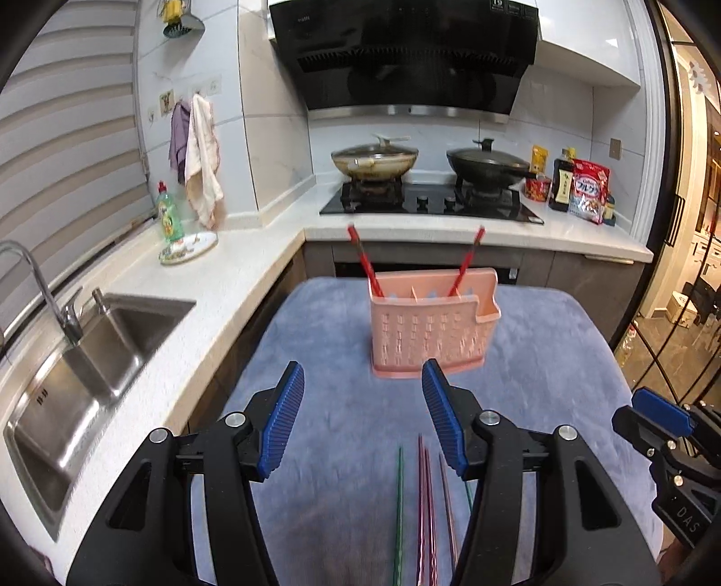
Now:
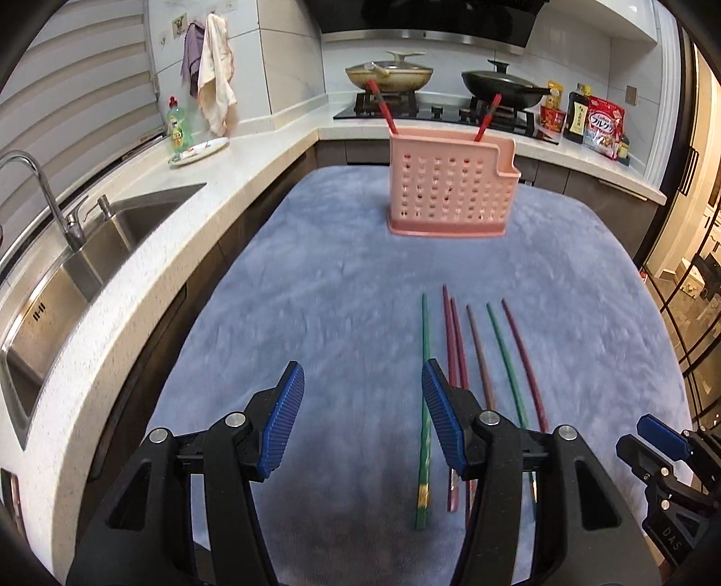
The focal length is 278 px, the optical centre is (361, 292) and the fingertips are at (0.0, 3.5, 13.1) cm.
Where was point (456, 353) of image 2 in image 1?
[426, 501]
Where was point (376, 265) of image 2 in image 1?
[359, 414]
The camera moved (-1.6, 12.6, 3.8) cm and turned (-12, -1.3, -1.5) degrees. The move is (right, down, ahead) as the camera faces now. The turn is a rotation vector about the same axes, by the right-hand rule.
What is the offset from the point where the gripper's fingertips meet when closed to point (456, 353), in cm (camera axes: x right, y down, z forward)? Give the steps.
In image 1: (426, 501)
Lens distortion: too large to triangulate
Depth ~ 25.8 cm
Right of the camera ~ 9.4 cm
Down from the camera ~ 6.0 cm
Offset = (right, down, depth) - fingertips = (9.4, 6.0, 25.8) - (0.0, 3.5, 13.1) = (9.4, 2.5, 12.7) cm
Between the fingers? no
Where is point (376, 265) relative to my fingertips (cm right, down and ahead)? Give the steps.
In image 1: (359, 414)
Lens distortion: too large to triangulate
Depth ~ 34.9 cm
Right of the camera = (x - centre x) * depth / focal length = (376 - 361) * 34.9 / 278 = 1.9 cm
Down from the camera = (y - centre y) * depth / focal length = (265 - 292) * 34.9 / 278 = -3.4 cm
Offset = (right, down, depth) - fingertips = (1.9, -3.4, 34.9) - (0.0, 3.5, 13.1) = (1.9, -6.9, 21.8) cm
Between the fingers? no
